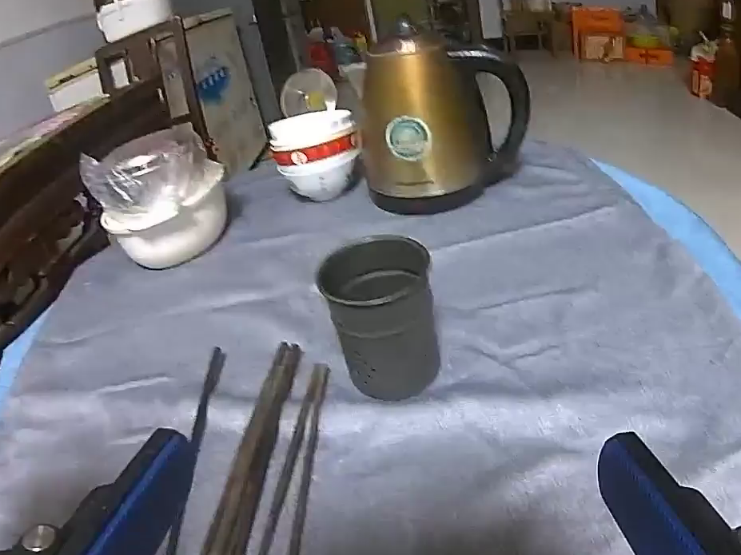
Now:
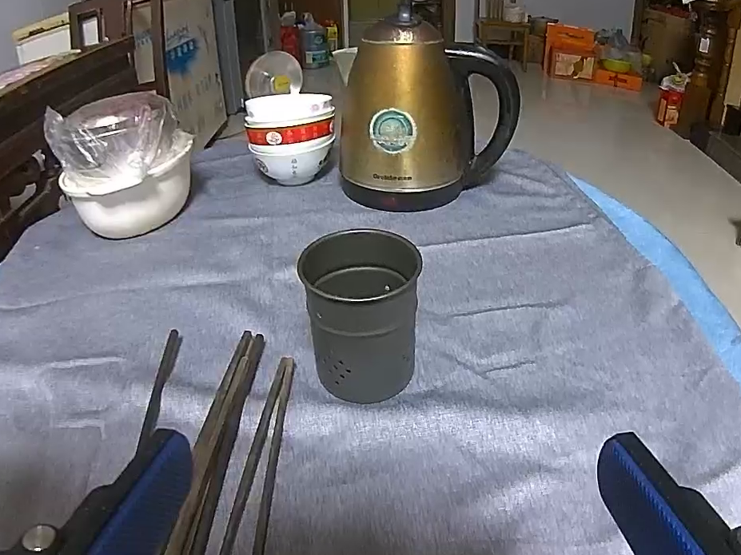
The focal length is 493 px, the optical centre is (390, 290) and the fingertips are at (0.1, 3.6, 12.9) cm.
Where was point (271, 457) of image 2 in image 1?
[307, 456]
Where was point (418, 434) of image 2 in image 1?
[444, 425]
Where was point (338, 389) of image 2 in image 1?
[368, 388]
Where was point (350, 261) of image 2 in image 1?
[367, 268]
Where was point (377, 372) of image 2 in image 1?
[401, 369]
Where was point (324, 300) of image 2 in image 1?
[343, 306]
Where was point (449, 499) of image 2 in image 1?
[473, 485]
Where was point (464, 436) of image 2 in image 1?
[487, 424]
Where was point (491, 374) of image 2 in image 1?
[515, 363]
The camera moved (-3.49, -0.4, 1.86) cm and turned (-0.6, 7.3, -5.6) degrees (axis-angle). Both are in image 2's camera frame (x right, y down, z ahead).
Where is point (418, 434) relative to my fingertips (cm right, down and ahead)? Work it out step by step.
Same point in image 1: (444, 425)
Lens distortion: small
Without the rotation = (444, 425) rotated by (0.6, -7.3, 5.6) degrees = (368, 420)
Shift in x = 368 - 418 = -50 px
Pixels from centre = 368 - 390 = -22 px
Depth = (focal length × move right - pixels from centre × move ahead) / shift = (493 × (-3.49) - (-22) × 1.86) / (-50) = (-1720.57 - (-40.92)) / (-50) = -1679.65 / (-50) = 33.6 cm
Right of the camera ≈ 1.9 cm
Down from the camera ≈ 10.2 cm
Offset = (right, down, depth) - fingertips = (1.9, 10.2, 33.6) - (0.1, 3.6, 12.9) = (1.8, 6.6, 20.7) cm
Between the fingers? no
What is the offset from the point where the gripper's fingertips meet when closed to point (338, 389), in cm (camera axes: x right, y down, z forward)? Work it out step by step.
Same point in image 1: (368, 388)
Lens distortion: small
Without the rotation = (368, 388) rotated by (0.6, -7.3, 5.6) degrees = (295, 378)
Shift in x = 295 - 338 = -43 px
Pixels from centre = 295 - 390 = -95 px
Depth = (focal length × move right - pixels from centre × move ahead) / shift = (493 × (-3.49) - (-95) × 1.86) / (-43) = (-1720.57 - (-176.7)) / (-43) = -1543.87 / (-43) = 35.9 cm
Right of the camera ≈ -3.9 cm
Down from the camera ≈ 7.3 cm
Offset = (right, down, depth) - fingertips = (-3.9, 7.3, 35.9) - (0.1, 3.6, 12.9) = (-4.0, 3.7, 23.0) cm
Between the fingers? no
